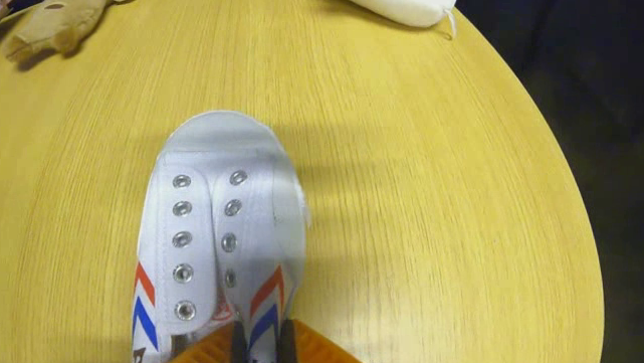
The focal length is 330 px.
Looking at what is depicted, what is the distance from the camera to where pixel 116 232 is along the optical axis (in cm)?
18.1

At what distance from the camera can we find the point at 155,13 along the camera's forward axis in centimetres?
33.0

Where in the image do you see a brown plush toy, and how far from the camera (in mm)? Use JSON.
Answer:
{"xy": [68, 10], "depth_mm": 252}

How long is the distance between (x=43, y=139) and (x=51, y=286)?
0.155 m

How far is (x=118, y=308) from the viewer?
0.156 metres

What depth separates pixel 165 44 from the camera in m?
0.291

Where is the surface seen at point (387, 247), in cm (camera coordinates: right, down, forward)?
(4.2, 4.7, 19.9)

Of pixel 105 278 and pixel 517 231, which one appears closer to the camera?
pixel 105 278

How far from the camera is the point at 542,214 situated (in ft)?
0.747

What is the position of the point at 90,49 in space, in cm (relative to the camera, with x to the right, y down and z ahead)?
(-25.7, -18.2, 28.3)

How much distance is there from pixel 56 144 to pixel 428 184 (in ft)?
0.987

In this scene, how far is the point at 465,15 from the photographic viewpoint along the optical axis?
2.167ft

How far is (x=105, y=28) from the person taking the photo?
12.18 inches

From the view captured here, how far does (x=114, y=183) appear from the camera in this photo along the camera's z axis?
20.0cm

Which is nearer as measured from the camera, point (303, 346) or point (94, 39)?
point (303, 346)

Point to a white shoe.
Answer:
(218, 222)

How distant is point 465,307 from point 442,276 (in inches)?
1.16

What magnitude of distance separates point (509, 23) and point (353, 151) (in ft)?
2.089

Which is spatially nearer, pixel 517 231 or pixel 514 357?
pixel 514 357
